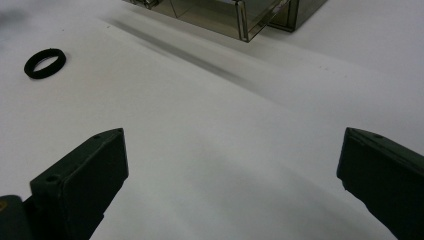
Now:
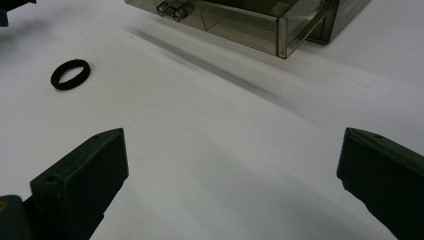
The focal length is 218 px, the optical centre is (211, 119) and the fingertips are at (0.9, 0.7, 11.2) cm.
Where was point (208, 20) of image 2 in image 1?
[178, 8]
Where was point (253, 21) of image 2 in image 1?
[220, 9]
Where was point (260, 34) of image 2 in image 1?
[227, 21]
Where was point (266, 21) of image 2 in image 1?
[229, 7]
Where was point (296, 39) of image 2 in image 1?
[258, 24]
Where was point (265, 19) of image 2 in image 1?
[226, 3]
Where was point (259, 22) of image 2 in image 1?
[225, 9]
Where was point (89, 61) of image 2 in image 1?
[64, 50]
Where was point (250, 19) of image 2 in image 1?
[217, 7]
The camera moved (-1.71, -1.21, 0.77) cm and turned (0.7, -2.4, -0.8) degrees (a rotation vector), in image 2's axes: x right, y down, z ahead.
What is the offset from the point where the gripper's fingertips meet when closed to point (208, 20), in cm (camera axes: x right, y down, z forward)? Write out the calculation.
Same point in image 1: (178, 8)
Lens distortion: small
With the camera's turn undone = (178, 8) rotated by (-0.7, 2.4, 0.8) degrees = (189, 12)
Parallax in x = 189 - 208 = -19 px
Pixels from centre = 189 - 211 = -22 px
Depth = (focal length · move right - pixels from centre · move ahead) / parallax = (218 · (-1.71) - (-22) · 0.77) / (-19) = (-372.78 - (-16.94)) / (-19) = -355.84 / (-19) = 18.7 cm
Right of the camera = (x - centre x) · depth / focal length = (208 - 211) · 18.7 / 218 = -0.3 cm
Down from the camera = (y - centre y) · depth / focal length = (20 - 119) · 18.7 / 218 = -8.5 cm
Offset = (right, down, depth) - fingertips = (-0.3, -8.5, 18.7) - (0.9, 0.7, 11.2) = (-1.2, -9.2, 7.5) cm
Would the fingertips close on that exact spot? no
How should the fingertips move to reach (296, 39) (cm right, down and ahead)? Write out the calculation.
Same point in image 1: (258, 24)
Lens distortion: small
With the camera's turn undone = (258, 24) rotated by (-0.7, 2.4, 0.8) degrees = (269, 27)
Parallax in x = 269 - 296 = -27 px
Pixels from centre = 269 - 211 = 58 px
Depth = (focal length · move right - pixels from centre · move ahead) / parallax = (218 · (-1.71) - 58 · 0.77) / (-27) = (-372.78 - 44.66) / (-27) = -417.44 / (-27) = 15.5 cm
Right of the camera = (x - centre x) · depth / focal length = (296 - 211) · 15.5 / 218 = 6.0 cm
Down from the camera = (y - centre y) · depth / focal length = (39 - 119) · 15.5 / 218 = -5.7 cm
Offset = (right, down, depth) - fingertips = (6.0, -5.7, 15.5) - (0.9, 0.7, 11.2) = (5.1, -6.4, 4.3) cm
Would the fingertips close on that exact spot? no
